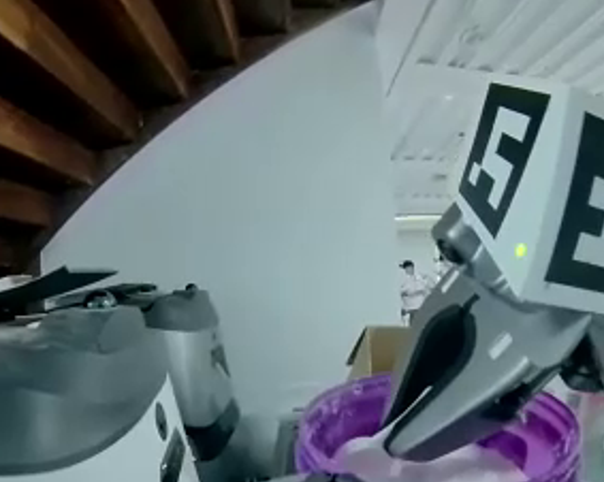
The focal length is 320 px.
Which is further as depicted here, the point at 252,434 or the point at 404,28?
the point at 404,28

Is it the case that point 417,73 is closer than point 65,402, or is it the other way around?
point 65,402

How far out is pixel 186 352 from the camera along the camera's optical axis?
852 millimetres

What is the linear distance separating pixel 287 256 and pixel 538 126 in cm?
131.3

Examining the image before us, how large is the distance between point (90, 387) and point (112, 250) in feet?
4.135

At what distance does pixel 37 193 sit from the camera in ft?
3.980

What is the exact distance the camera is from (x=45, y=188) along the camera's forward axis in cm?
125.9

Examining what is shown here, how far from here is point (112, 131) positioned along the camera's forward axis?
1.215 m

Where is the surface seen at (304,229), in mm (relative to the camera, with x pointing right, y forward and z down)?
(9, 1401, -51)

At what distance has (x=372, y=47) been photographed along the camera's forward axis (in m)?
1.511

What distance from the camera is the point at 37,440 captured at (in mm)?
183

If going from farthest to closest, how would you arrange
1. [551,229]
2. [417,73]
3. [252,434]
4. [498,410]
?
1. [417,73]
2. [252,434]
3. [498,410]
4. [551,229]

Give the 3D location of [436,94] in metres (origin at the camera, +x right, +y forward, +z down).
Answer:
(0.911, 2.144, -1.055)

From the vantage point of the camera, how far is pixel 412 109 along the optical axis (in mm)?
2687

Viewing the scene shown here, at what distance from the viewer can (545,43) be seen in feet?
5.553

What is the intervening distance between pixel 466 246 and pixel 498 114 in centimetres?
5.8

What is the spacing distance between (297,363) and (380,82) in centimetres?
138.0

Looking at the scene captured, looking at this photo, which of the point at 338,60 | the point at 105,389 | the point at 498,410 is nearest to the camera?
the point at 498,410

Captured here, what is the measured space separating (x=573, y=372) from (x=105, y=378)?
0.381m

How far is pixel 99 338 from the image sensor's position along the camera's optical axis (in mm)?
301

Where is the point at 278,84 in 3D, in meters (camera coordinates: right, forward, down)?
(-0.108, 1.439, -0.707)

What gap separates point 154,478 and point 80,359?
166 mm
